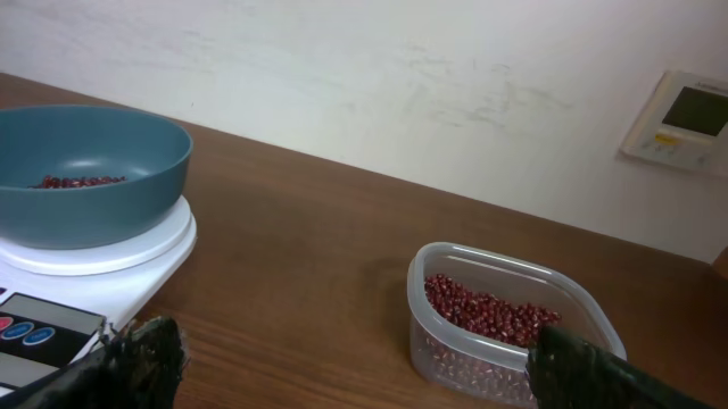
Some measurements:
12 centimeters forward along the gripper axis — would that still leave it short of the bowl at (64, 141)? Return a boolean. true
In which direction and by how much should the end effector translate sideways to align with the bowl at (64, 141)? left 28.3 centimeters
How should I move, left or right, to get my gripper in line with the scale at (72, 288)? left
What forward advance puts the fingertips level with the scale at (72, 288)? 14.4 centimeters
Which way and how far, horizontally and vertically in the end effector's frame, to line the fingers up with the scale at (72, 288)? left 21.2 centimeters, down 9.6 centimeters
